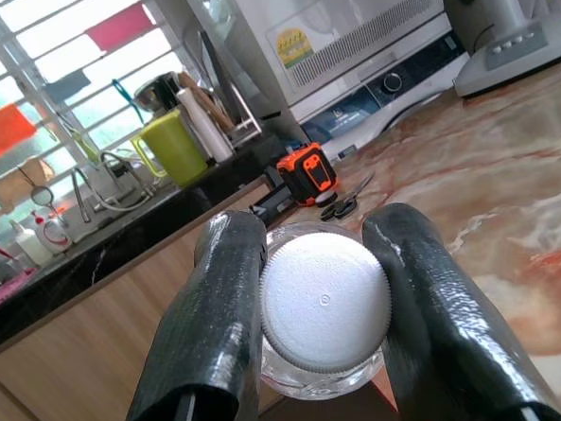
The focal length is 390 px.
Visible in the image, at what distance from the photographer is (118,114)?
1446 millimetres

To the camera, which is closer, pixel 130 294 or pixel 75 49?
pixel 130 294

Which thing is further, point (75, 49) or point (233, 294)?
point (75, 49)

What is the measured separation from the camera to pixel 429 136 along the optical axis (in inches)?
26.28

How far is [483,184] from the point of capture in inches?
16.57

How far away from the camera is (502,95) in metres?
0.651

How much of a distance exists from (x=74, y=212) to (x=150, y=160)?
452mm

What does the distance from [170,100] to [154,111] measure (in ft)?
0.287

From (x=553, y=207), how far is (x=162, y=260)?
973 millimetres

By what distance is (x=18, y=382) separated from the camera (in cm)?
104.1

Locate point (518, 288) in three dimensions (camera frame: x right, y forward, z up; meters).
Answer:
(0.167, 0.265, -0.054)

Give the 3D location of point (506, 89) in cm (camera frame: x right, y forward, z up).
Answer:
(40.5, 67.3, 21.7)

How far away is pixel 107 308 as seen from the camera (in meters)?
1.078

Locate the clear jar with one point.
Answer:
(324, 333)

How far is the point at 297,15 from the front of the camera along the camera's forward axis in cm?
94.4

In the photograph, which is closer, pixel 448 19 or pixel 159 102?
pixel 448 19

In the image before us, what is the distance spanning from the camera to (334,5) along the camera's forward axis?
0.959 meters

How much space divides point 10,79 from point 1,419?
3.567ft
